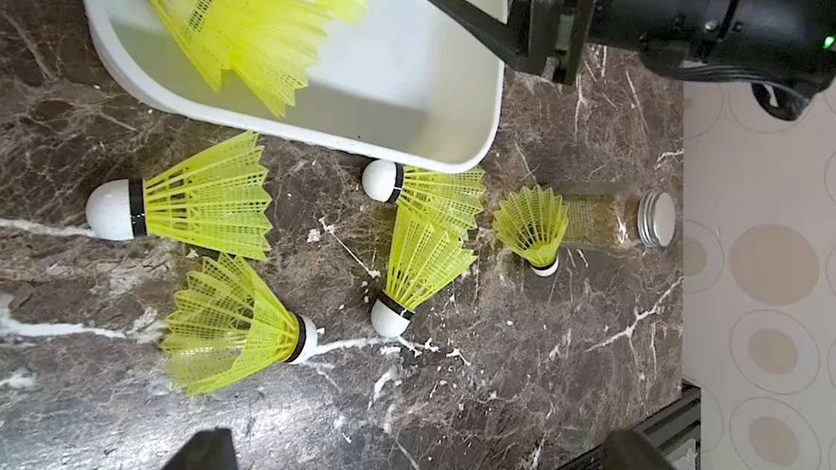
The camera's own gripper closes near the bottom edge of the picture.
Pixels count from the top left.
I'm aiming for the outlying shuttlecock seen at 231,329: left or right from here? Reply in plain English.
With respect to the fingers, the outlying shuttlecock seen at 231,329 is located on the left.
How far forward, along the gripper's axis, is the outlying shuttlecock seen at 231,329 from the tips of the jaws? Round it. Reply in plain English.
The approach depth from the fingertips to the outlying shuttlecock seen at 231,329 is about 6 in.
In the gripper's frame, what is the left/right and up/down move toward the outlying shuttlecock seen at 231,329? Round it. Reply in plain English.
To line the gripper up with the outlying shuttlecock seen at 231,329 in its own frame, it should move 4 in left and 4 in down.
